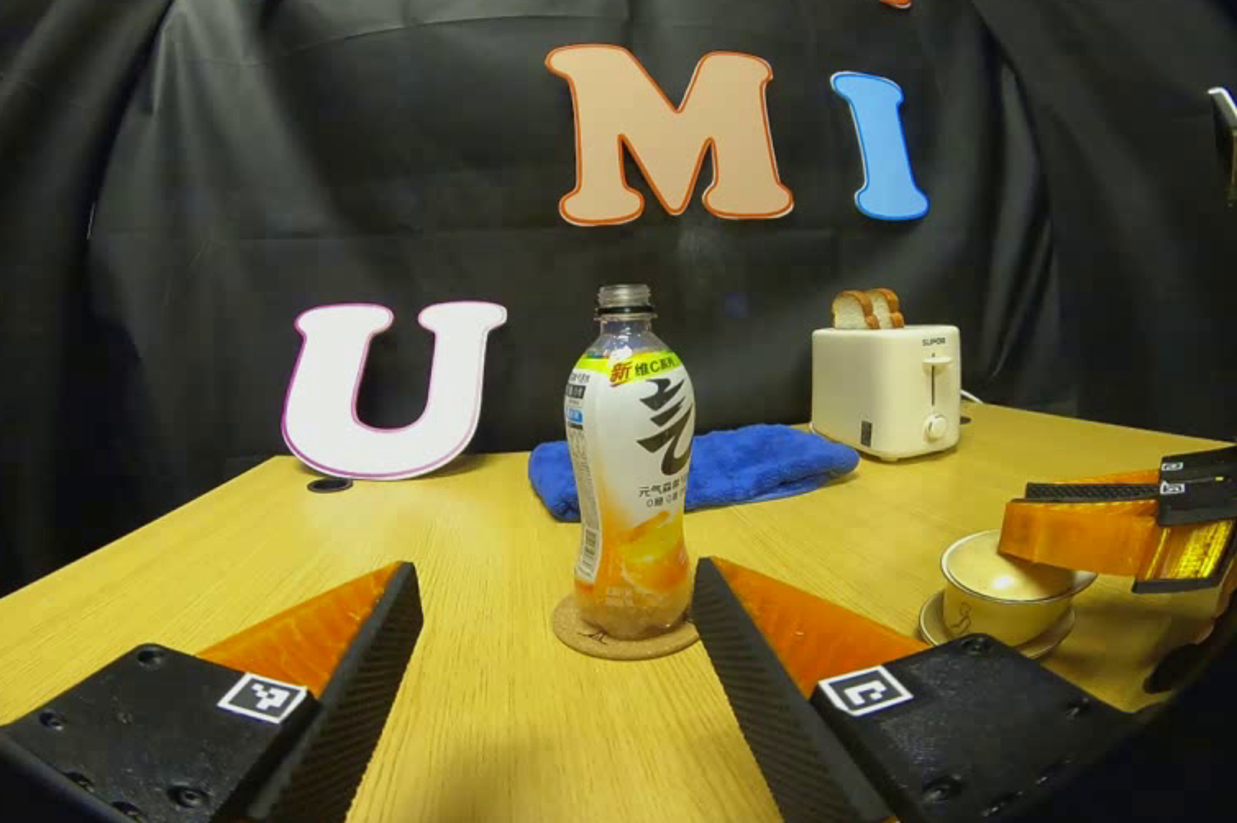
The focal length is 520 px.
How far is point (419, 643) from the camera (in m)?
0.247
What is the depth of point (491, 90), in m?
0.722
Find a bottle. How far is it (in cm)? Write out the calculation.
Position in the image: (632, 479)
Edges: (572, 471), (687, 472)
Size in pixels = sqrt((687 - 572)**2 + (472 - 471)**2) = 115 px
Physical size ~ 5.4 cm
Depth = focal length * physical size / size in pixels = 520 * 5.4 / 115 = 24.4 cm
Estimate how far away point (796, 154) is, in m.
0.752
